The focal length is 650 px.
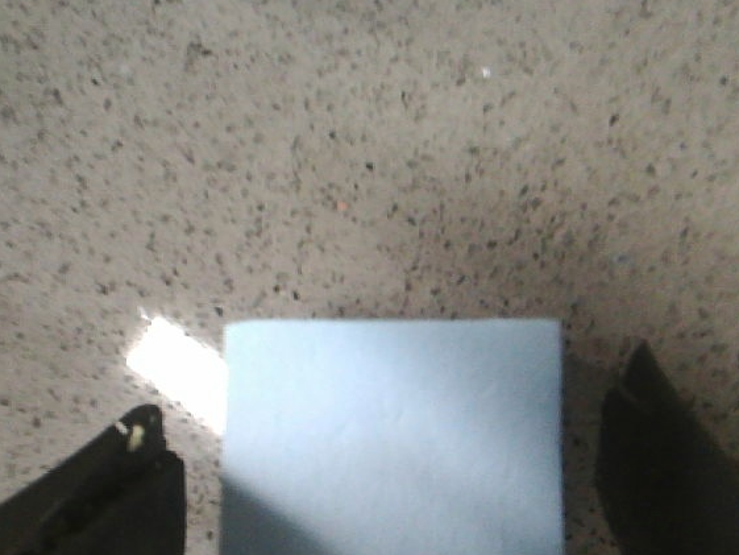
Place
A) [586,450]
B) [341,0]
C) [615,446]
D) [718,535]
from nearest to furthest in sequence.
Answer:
[718,535]
[615,446]
[586,450]
[341,0]

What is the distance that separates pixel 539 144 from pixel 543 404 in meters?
0.09

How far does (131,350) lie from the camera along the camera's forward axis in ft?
0.59

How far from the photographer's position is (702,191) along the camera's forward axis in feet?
0.55

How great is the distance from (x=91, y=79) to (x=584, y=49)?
0.463 feet

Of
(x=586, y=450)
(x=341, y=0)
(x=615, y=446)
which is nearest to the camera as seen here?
(x=615, y=446)

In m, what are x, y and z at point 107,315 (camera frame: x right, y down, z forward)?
(-0.073, 0.011, 0.181)

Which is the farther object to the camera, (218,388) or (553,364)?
(218,388)

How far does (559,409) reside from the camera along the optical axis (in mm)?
107

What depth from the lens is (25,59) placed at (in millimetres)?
195

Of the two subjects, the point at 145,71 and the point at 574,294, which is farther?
the point at 145,71

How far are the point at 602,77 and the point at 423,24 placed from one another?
5.1 centimetres

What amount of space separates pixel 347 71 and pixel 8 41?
4.09 inches

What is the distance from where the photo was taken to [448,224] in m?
0.17

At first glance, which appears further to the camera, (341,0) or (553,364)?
(341,0)

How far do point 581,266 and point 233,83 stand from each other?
0.360 ft

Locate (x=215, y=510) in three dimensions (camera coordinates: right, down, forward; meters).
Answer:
(-0.040, 0.061, 0.171)

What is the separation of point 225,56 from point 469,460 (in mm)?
137

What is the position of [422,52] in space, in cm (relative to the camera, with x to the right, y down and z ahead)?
(1.5, -6.3, 18.2)

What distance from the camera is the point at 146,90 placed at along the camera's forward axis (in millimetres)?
190

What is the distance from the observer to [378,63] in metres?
0.18

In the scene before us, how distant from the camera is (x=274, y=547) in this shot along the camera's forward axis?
10.9cm

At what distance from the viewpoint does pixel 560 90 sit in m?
0.18
